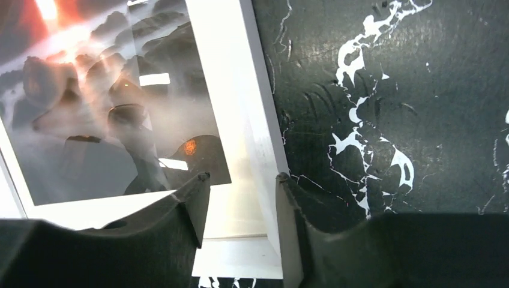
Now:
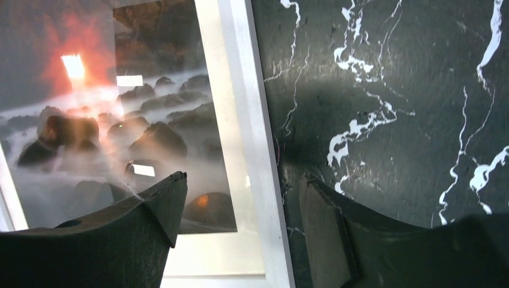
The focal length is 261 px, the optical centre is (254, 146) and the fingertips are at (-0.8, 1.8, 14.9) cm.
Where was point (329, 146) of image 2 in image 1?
[337, 59]
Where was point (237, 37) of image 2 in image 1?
out of view
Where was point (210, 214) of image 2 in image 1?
[199, 163]
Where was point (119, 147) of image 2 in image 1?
[99, 93]
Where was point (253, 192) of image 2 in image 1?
[245, 135]
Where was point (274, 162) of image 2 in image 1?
[268, 94]
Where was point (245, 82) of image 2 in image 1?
out of view
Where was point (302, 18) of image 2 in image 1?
out of view
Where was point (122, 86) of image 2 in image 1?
[94, 19]
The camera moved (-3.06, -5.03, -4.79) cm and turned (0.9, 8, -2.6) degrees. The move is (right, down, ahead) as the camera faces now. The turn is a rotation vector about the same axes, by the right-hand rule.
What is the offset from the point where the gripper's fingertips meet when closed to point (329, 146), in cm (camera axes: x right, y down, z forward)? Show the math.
Match in image 1: (337, 59)
Lens distortion: small
Without the rotation = (337, 59) rotated by (-0.9, -8, 2.6) degrees = (302, 69)
Disparity in y = 69 - 146 = -77 px
Pixels from centre = 69 - 146 = -77 px
Depth = (focal length * move down - pixels from centre * move ahead) / disparity = (261 * (-5.03) - (-77) * (-4.79)) / (-77) = (-1312.83 - 368.83) / (-77) = -1681.66 / (-77) = 21.8 cm
Right of the camera = (x - centre x) * depth / focal length = (329 - 254) * 21.8 / 261 = 6.3 cm
Down from the camera = (y - centre y) * depth / focal length = (146 - 146) * 21.8 / 261 = 0.0 cm
Offset = (right, down, depth) - fingertips = (6.3, 0.0, 21.8) - (-0.8, 1.8, 14.9) = (7.1, -1.8, 6.9) cm
Is that point where the fingertips would close? no
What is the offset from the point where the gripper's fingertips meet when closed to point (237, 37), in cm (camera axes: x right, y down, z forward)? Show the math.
Match in image 1: out of view, so can't triangulate
Estimated depth ≈ 20.2 cm
Right of the camera = (x - centre x) * depth / focal length = (237 - 254) * 20.2 / 261 = -1.3 cm
Down from the camera = (y - centre y) * depth / focal length = (37 - 146) * 20.2 / 261 = -8.4 cm
Offset = (right, down, depth) - fingertips = (-1.3, -8.4, 20.2) - (-0.8, 1.8, 14.9) = (-0.5, -10.2, 5.3) cm
Is that point where the fingertips would close? no
